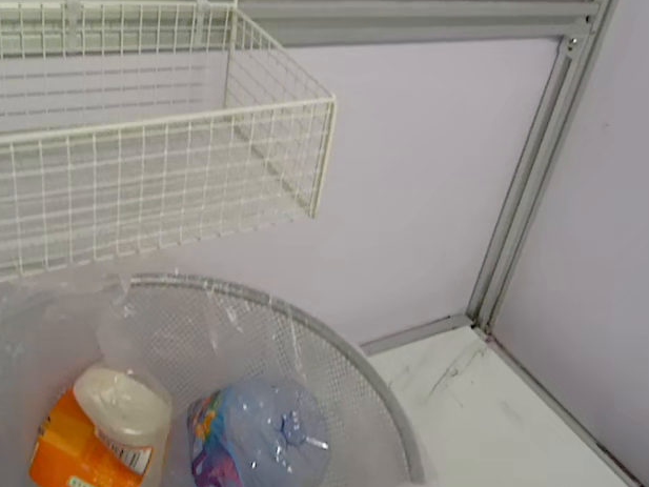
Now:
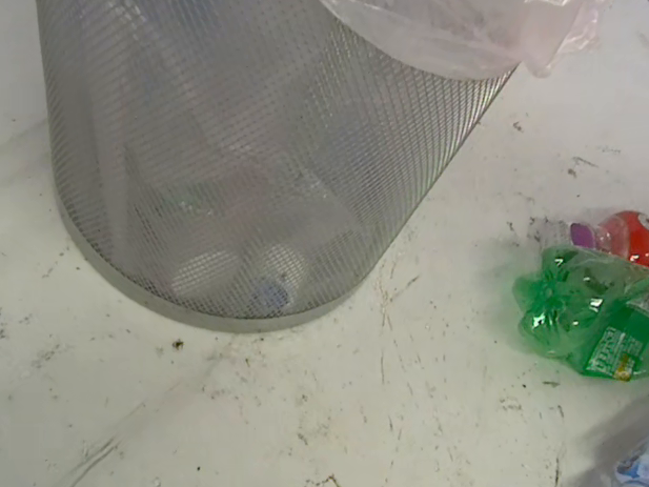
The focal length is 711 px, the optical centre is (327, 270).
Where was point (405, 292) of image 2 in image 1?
out of view
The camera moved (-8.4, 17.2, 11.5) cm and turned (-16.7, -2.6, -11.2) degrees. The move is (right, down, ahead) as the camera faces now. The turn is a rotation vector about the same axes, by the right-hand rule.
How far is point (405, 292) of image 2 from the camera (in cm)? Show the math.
Same point in image 1: out of view, so can't triangulate
Estimated depth ~ 45.7 cm
